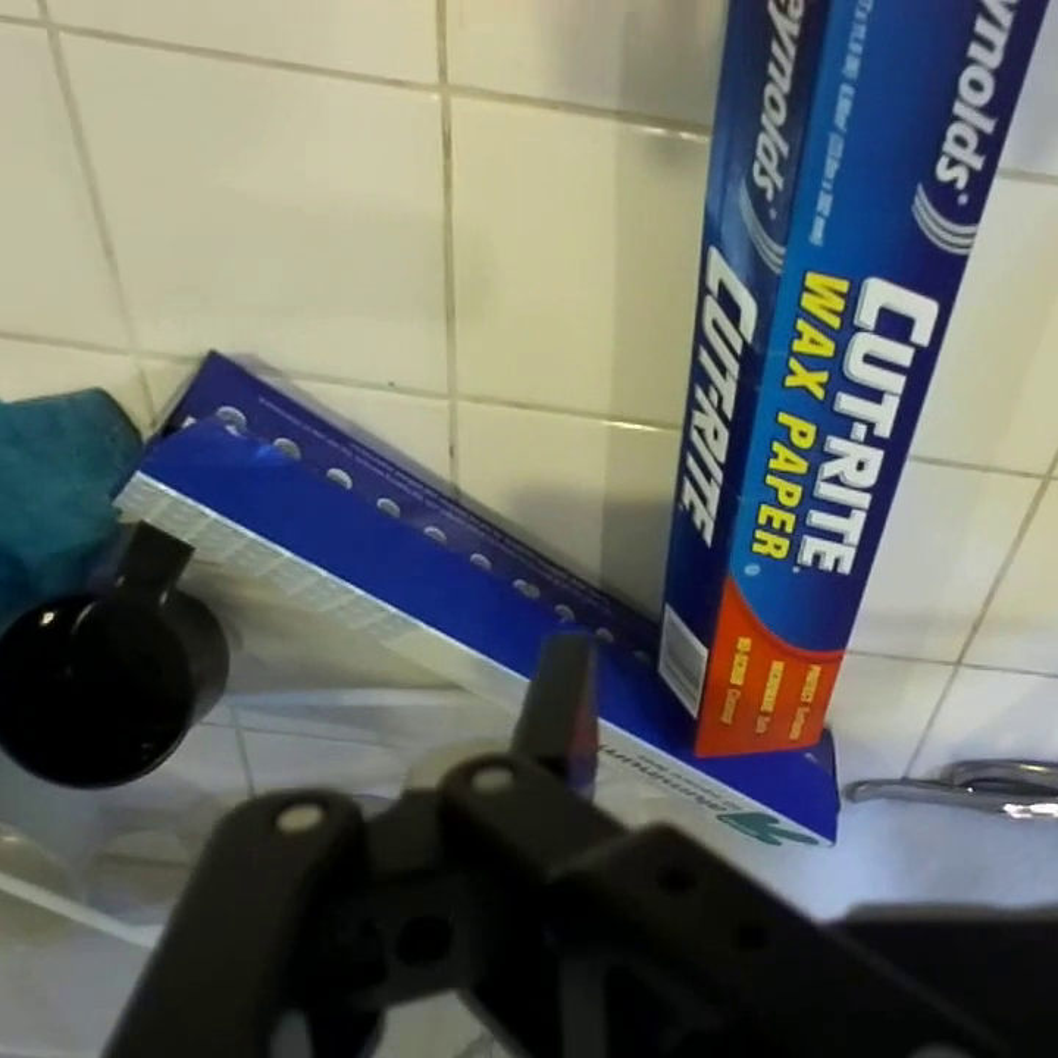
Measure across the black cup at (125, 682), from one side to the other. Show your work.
Real span ≈ 7.6 cm
Edge pixels: (54, 600), (180, 744)
Apparent span = √((180 - 54)² + (744 - 600)²) = 191 px
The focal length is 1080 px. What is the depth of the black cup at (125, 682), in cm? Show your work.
Depth = focal length · real span / apparent span = 1080 · 7.6 / 191 = 43.0 cm
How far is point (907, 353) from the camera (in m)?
0.297
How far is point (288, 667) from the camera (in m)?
0.503
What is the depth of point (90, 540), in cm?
43.5
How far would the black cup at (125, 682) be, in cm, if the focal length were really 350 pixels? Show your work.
Depth = focal length · real span / apparent span = 350 · 7.6 / 191 = 13.9 cm
